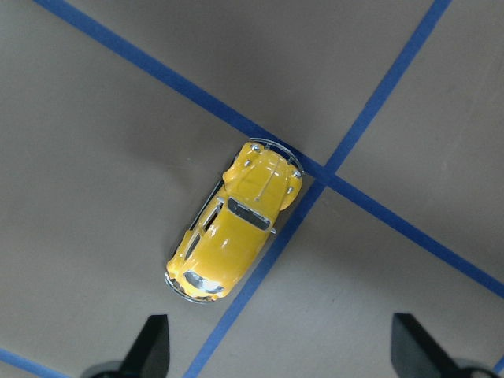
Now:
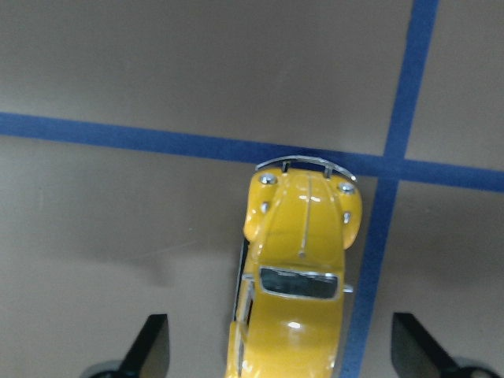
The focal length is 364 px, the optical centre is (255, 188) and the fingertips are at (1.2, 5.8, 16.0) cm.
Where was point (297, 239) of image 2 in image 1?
[257, 189]
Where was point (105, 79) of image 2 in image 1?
[181, 39]
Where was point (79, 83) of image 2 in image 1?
[163, 33]
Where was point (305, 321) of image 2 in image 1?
[243, 236]
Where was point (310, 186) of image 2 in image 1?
[277, 164]
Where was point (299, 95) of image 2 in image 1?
[293, 107]
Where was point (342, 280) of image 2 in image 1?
[272, 225]
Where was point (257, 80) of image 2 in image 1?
[273, 86]
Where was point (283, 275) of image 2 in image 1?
[241, 207]
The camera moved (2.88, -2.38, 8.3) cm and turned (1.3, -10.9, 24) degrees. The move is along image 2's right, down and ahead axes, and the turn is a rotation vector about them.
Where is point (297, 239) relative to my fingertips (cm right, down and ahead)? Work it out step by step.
Same point in image 1: (257, 189)
Lens distortion: small
With the camera's turn undone = (257, 189) rotated by (-1.3, 10.9, -24) degrees = (327, 182)
Disparity in y = 182 - 239 = -57 px
Pixels from centre = 182 - 188 = -6 px
Depth = (focal length × move down - pixels from centre × move ahead) / disparity = (364 × (-2.38) - (-6) × 8.3) / (-57) = (-866.32 - (-49.8)) / (-57) = -816.52 / (-57) = 14.3 cm
Right of the camera = (x - centre x) × depth / focal length = (297 - 255) × 14.3 / 364 = 1.7 cm
Down from the camera = (y - centre y) × depth / focal length = (239 - 188) × 14.3 / 364 = 2.0 cm
Offset = (right, down, depth) - fingertips = (1.7, 2.0, 14.3) - (1.2, 5.8, 16.0) = (0.5, -3.8, -1.7) cm
If I closed now, would that point be between the fingertips? no
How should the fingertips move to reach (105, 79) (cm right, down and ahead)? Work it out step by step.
Same point in image 1: (181, 39)
Lens distortion: small
With the camera's turn undone = (181, 39) rotated by (-1.3, 10.9, -24) degrees = (200, 80)
Disparity in x = 200 - 105 = 95 px
Pixels from centre = 200 - 255 = -55 px
Depth = (focal length × move right - pixels from centre × move ahead) / disparity = (364 × 2.88 - (-55) × 8.3) / 95 = (1048.32 - (-456.5)) / 95 = 1504.82 / 95 = 15.8 cm
Right of the camera = (x - centre x) × depth / focal length = (105 - 255) × 15.8 / 364 = -6.5 cm
Down from the camera = (y - centre y) × depth / focal length = (79 - 188) × 15.8 / 364 = -4.7 cm
Offset = (right, down, depth) - fingertips = (-6.5, -4.7, 15.8) - (1.2, 5.8, 16.0) = (-7.7, -10.5, -0.2) cm
If I closed now, would that point be between the fingertips? no
